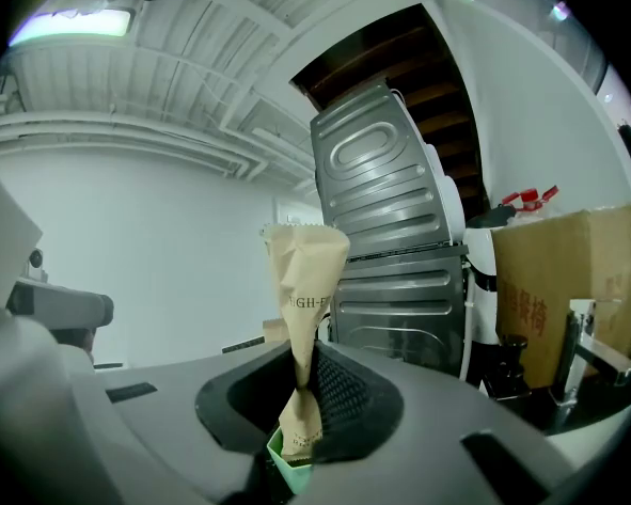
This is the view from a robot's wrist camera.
Prompt: Find the distance between pixel x=202, y=143 and the camera. In m, please.
Response: 1.27 meters.

Prompt: What depth would a depth sensor at the camera report for the wrapper seen at x=306, y=285, in m? Write 'NOT_FOUND' for anything that's not in the picture.
Response: 0.08 meters.

Prompt: From this vantage point, how far off is pixel x=406, y=233, in m?
Response: 0.51 meters.

